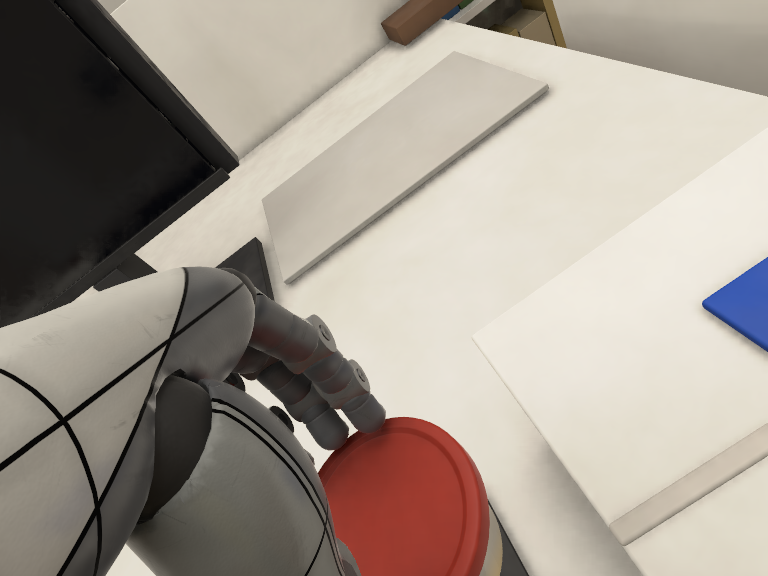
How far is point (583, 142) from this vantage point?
2.102 ft

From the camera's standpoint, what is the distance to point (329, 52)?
1302mm

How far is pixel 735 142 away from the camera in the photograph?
0.511 m

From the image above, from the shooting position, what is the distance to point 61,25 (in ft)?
1.830

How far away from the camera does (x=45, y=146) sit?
0.618 m

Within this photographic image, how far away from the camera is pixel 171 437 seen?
7.6 centimetres

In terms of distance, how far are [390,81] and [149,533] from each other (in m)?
1.199

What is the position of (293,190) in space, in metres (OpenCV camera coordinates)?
(-0.191, -0.206, 1.008)

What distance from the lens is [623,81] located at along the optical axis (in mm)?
677

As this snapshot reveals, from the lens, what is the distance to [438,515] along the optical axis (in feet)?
0.561

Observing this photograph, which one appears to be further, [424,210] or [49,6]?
[424,210]

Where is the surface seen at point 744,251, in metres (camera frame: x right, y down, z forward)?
(0.191, -0.019, 0.253)

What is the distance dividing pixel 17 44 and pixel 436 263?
0.563 meters

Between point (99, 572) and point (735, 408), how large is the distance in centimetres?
24.4

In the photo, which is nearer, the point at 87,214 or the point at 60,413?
the point at 60,413

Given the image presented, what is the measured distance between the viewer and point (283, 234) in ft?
2.968

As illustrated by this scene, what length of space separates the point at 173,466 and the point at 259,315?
0.071m

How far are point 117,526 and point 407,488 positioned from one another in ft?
0.450

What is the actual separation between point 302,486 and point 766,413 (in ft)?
0.700

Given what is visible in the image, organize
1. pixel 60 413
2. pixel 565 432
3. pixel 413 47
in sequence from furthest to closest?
pixel 413 47 > pixel 565 432 > pixel 60 413

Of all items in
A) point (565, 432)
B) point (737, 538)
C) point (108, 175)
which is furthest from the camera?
point (108, 175)

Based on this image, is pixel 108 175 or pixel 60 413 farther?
pixel 108 175

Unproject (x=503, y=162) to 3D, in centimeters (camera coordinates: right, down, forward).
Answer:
(17.7, -18.6, 70.7)
